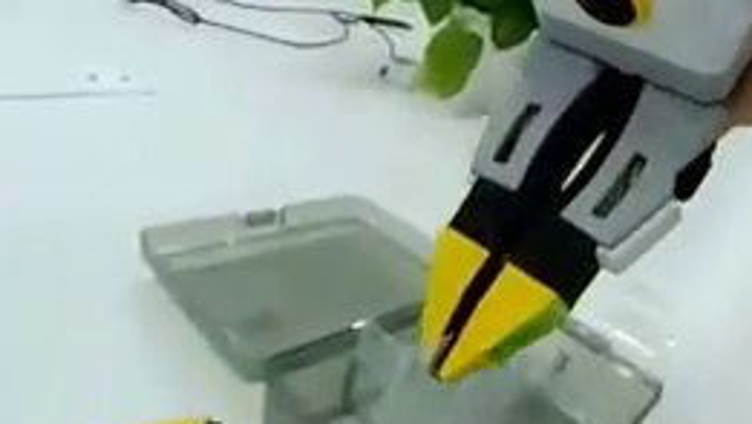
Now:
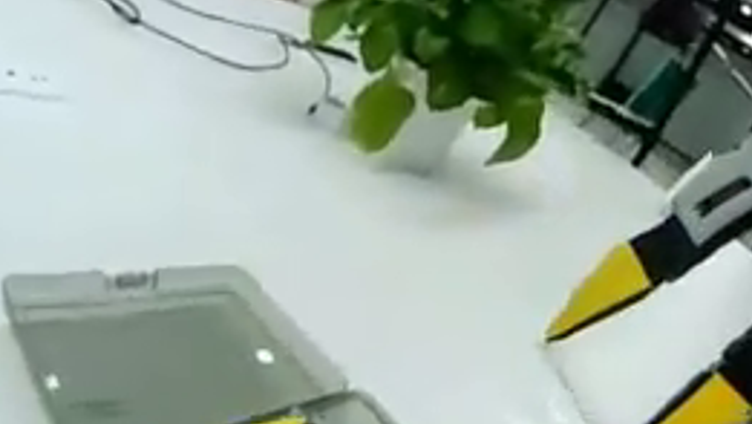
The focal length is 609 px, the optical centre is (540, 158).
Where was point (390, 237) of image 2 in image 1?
hidden
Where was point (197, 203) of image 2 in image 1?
[299, 159]
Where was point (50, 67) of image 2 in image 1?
[128, 69]
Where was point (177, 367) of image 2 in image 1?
[319, 284]
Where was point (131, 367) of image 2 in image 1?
[276, 288]
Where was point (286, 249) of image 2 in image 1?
[391, 186]
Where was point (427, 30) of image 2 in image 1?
out of view
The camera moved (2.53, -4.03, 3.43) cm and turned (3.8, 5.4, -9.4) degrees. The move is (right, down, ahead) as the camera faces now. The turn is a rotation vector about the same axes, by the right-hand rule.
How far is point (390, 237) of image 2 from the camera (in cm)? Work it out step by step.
Match in image 1: hidden, so can't triangulate
Estimated depth ≈ 57.1 cm
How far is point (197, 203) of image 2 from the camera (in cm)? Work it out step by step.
Match in image 1: (299, 159)
Lens distortion: too large to triangulate
Estimated depth ≈ 42.1 cm
